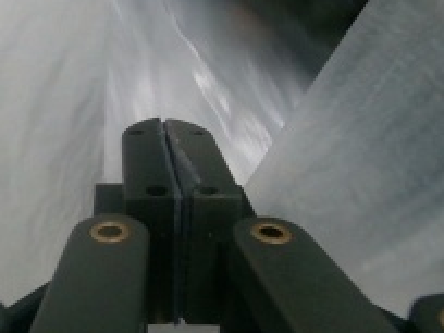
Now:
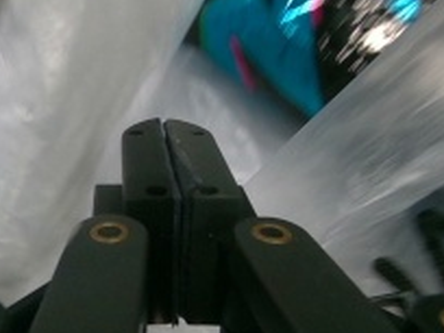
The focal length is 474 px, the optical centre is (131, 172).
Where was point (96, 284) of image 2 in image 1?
on the gripper
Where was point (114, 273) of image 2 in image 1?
on the gripper
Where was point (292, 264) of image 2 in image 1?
on the gripper
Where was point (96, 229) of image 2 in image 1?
on the gripper
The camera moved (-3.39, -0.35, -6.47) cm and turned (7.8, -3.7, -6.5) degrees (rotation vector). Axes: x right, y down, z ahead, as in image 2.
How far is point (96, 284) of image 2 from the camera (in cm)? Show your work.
Same point in image 1: it moves with the camera, so can't triangulate
Estimated depth: about 6.5 cm
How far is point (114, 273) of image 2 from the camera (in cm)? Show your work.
Same point in image 1: it moves with the camera, so can't triangulate
Estimated depth: about 6.8 cm
